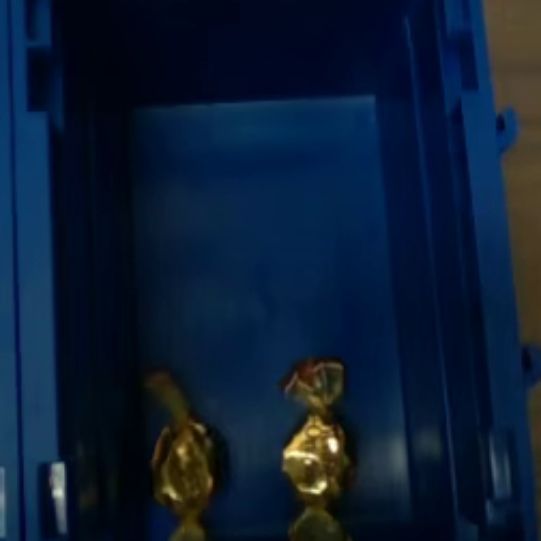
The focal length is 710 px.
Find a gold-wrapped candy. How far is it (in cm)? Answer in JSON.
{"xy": [314, 383], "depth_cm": 21.3}
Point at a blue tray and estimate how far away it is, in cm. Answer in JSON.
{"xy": [260, 129], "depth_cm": 22.6}
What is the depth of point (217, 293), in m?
0.22
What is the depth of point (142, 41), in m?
0.19
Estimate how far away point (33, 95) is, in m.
0.14
